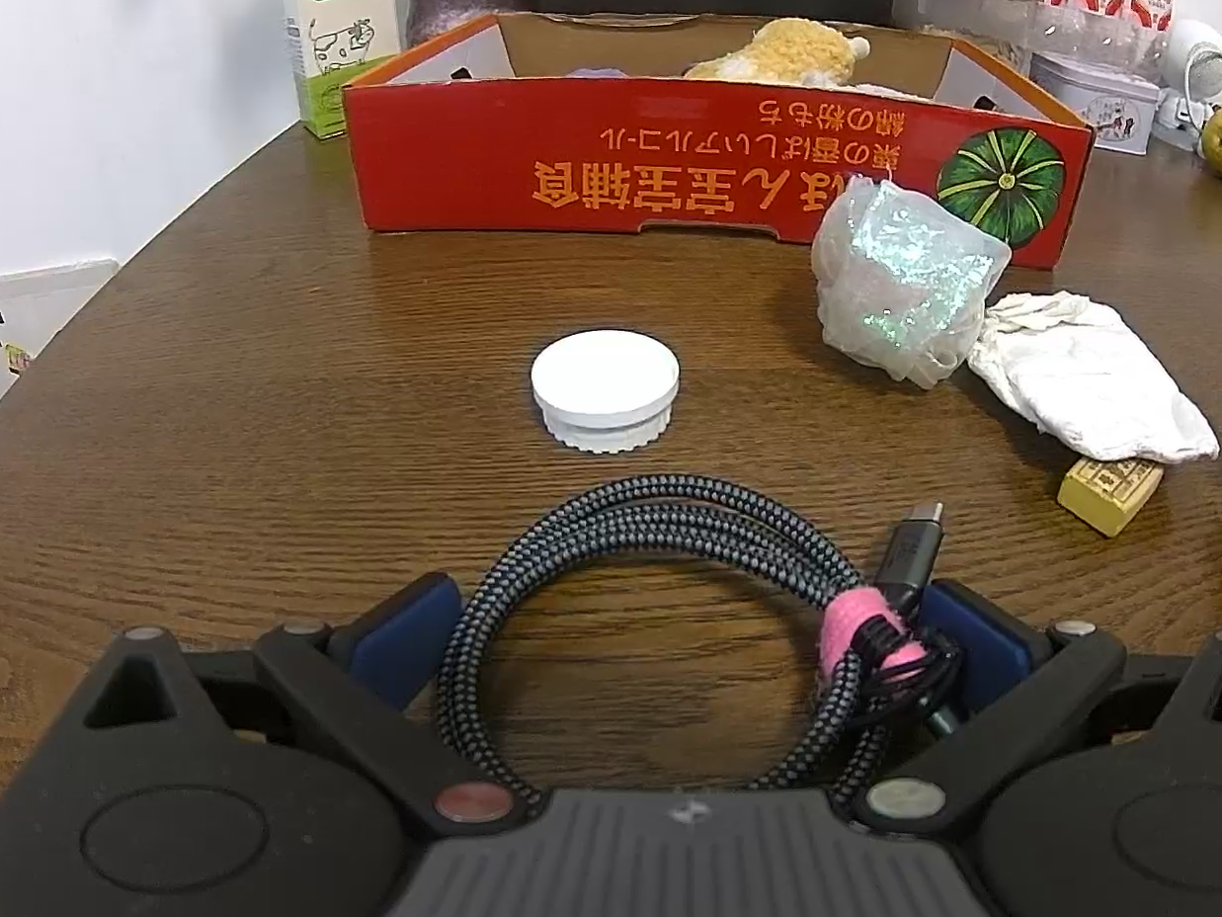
<question>Moving the yellow plush toy toward the white bottle cap at (606, 391): up or down, as seen in the picture?</question>
<answer>Down.</answer>
<question>Which way, up or down in the image, would the white bottle cap at (606, 391) have to slide to end up at the cardboard box at (474, 127)?</question>
<answer>Up.</answer>
<question>Which way across the photo must the white bottle cap at (606, 391) be dragged so that it reaches the yellow plush toy? Answer right or left.</question>
<answer>Right.</answer>
<question>Given that the cardboard box at (474, 127) won't move, must the yellow plush toy go left or right to reach it?</question>
<answer>Left.</answer>
<question>For grasp planning: is the width of the white bottle cap at (606, 391) more than 20 millimetres? (Y/N)</question>
<answer>Y.</answer>
<question>What is the depth of the yellow plush toy relative to the white bottle cap at (606, 391), as seen from the camera: closer or farther?</question>
<answer>Farther.</answer>
